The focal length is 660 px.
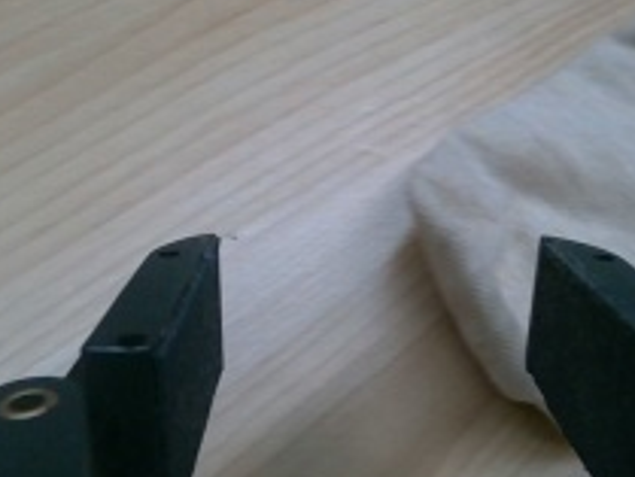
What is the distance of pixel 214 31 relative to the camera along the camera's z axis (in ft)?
0.611

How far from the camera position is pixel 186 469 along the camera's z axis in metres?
0.082

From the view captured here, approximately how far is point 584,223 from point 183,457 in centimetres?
11.7

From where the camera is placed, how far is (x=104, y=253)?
0.482ft

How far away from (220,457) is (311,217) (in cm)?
5.9

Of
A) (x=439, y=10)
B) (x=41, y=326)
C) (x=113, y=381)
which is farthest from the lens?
(x=439, y=10)

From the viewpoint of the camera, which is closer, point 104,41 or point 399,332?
point 399,332

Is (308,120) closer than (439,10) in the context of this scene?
Yes

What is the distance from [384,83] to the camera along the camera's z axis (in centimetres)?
18.1

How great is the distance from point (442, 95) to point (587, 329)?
0.109 meters

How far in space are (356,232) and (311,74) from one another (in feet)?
0.168

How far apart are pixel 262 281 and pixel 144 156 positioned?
45 mm

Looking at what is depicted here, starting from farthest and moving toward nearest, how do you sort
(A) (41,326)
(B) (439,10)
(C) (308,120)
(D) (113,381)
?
(B) (439,10), (C) (308,120), (A) (41,326), (D) (113,381)

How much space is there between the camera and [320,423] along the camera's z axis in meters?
0.131

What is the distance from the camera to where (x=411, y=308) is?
0.480ft

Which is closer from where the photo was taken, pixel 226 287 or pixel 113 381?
pixel 113 381

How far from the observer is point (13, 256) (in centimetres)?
14.5

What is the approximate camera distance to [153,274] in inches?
3.49

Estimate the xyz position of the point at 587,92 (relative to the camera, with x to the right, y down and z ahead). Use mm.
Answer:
(74, -40, 182)

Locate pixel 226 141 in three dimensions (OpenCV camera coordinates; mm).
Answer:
(-23, -24, 166)

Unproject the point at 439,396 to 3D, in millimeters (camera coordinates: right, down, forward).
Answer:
(25, 33, 136)

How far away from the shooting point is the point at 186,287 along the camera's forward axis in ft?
0.280

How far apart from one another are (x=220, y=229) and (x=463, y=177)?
0.191 feet
